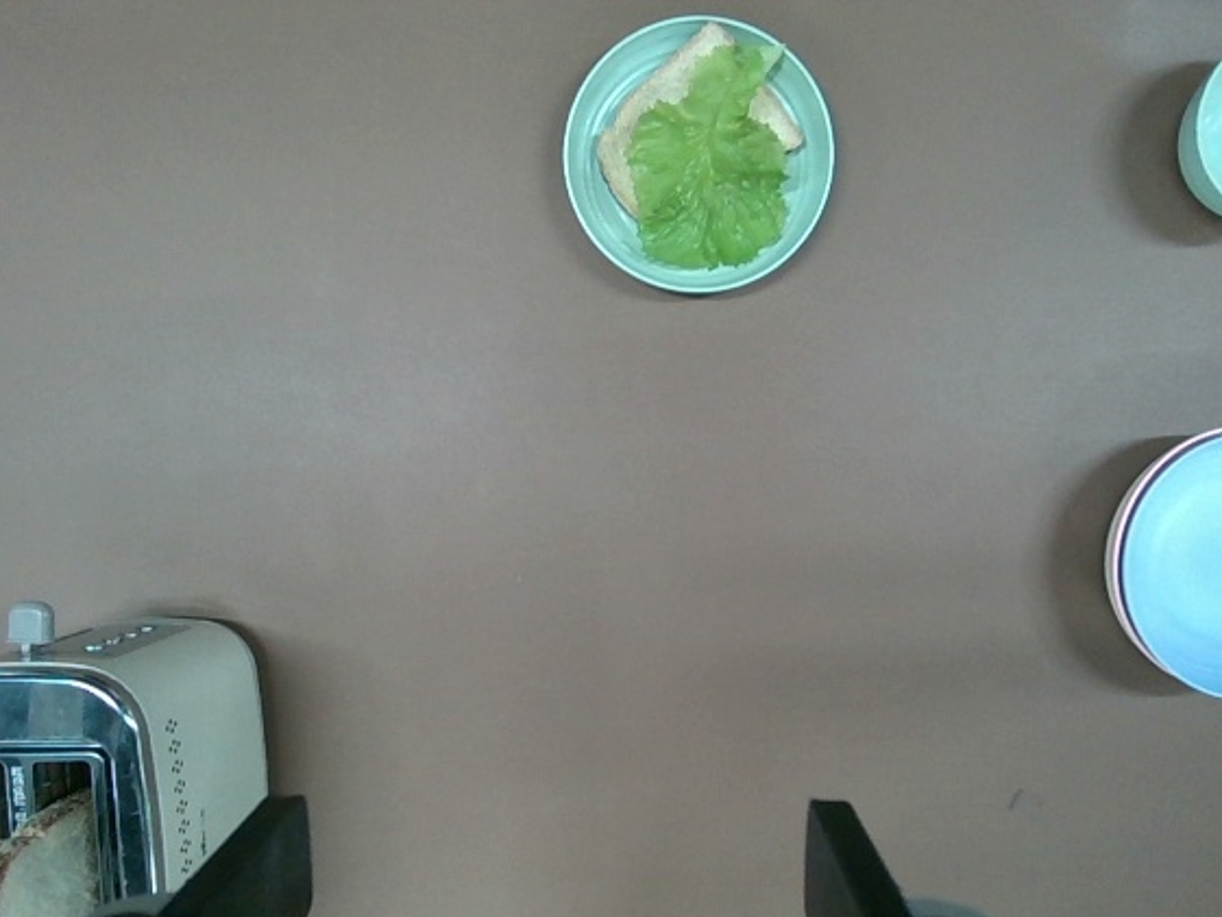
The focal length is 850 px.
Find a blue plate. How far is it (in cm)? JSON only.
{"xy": [1210, 539], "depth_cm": 63.8}
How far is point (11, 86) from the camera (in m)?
0.635
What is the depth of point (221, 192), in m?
0.641
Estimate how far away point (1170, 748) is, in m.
0.669
